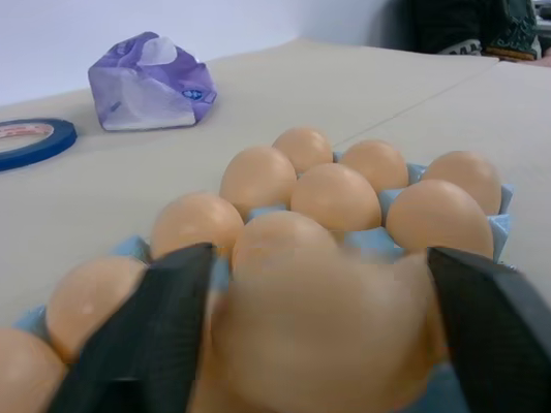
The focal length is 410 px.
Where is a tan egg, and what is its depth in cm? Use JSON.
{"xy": [467, 169], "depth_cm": 20.5}
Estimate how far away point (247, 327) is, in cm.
8.6
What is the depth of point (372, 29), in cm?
92.9
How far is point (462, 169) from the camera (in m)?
0.20
